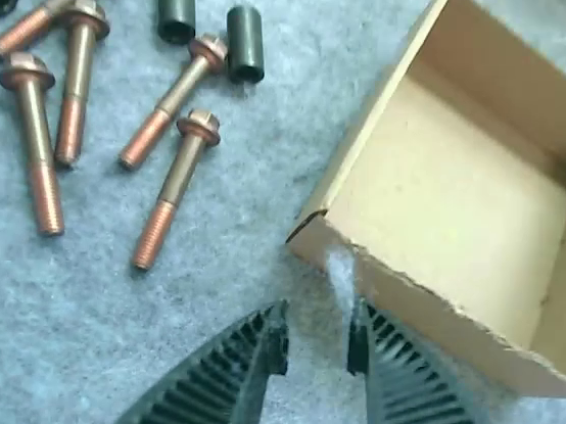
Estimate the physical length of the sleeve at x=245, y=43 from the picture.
Maybe 3.7 cm.

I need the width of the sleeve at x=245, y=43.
That'd be about 1.7 cm.

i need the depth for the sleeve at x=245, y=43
Estimated at 22.4 cm.

